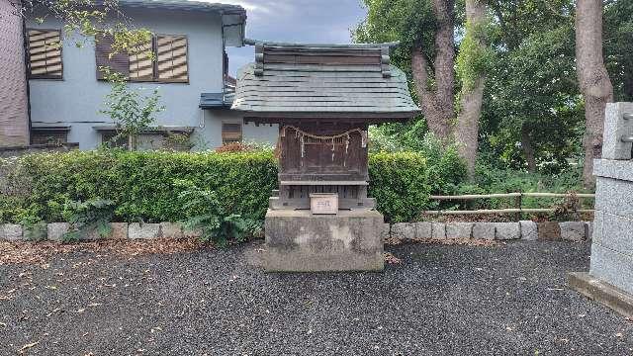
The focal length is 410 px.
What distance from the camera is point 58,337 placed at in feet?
16.3

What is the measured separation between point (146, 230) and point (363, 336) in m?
5.92

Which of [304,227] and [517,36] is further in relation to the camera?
[517,36]

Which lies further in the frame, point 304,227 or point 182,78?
point 182,78

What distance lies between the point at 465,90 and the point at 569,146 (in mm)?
4947

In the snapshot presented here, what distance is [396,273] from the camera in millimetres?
7129

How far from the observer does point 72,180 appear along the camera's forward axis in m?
8.75

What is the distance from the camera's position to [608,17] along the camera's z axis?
1108 cm

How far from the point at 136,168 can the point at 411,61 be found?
34.4 ft

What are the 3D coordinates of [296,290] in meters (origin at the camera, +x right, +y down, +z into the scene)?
(-0.32, 1.77, 6.44)

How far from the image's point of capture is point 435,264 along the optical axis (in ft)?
25.0

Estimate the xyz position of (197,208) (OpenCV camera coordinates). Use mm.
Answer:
(-2563, 649, 8781)

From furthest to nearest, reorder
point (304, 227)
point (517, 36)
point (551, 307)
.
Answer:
point (517, 36) → point (304, 227) → point (551, 307)

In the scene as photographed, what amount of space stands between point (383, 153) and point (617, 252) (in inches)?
189

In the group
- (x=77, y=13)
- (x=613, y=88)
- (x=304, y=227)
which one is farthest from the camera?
(x=613, y=88)

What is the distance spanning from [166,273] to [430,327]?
446 cm

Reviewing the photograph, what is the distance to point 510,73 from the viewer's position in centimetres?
1219

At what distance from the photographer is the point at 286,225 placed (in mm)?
7105

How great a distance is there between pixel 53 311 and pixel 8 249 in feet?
11.5

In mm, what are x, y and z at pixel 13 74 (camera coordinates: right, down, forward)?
(-10247, -3494, 13805)

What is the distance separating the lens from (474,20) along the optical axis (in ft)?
39.8

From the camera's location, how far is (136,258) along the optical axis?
7816 mm
